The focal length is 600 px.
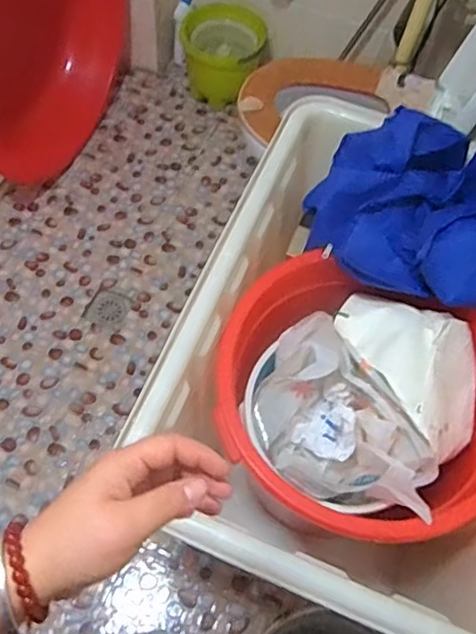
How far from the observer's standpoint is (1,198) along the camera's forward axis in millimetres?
1771

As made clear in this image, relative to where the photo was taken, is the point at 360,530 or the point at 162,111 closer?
the point at 360,530

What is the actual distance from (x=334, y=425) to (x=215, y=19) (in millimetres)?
1405

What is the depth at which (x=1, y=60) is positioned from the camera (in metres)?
1.646

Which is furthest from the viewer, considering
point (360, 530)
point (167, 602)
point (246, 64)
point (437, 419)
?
point (246, 64)

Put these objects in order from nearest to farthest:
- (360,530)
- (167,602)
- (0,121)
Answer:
(360,530) → (167,602) → (0,121)

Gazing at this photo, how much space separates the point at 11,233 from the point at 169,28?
887 mm

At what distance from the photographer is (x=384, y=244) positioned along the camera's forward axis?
3.321ft

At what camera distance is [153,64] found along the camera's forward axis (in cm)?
206.8

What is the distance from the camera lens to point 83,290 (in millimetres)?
1637

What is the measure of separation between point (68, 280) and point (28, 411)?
379 millimetres

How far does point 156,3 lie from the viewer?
189.9 cm

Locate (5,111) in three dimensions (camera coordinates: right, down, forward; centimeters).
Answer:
(-67.3, -59.7, 171.5)

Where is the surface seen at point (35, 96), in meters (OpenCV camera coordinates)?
(-0.601, -0.655, 1.754)

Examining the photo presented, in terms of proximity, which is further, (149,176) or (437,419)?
(149,176)

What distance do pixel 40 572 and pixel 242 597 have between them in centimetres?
107.4

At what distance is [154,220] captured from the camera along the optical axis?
1.770m

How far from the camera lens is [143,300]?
5.344 feet

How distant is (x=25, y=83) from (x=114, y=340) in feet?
2.662

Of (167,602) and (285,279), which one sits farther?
(167,602)

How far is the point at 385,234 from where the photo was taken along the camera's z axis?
39.56 inches

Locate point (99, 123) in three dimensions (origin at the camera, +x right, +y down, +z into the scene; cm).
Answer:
(-45.1, -63.0, 193.8)

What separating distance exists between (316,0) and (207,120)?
0.492 metres
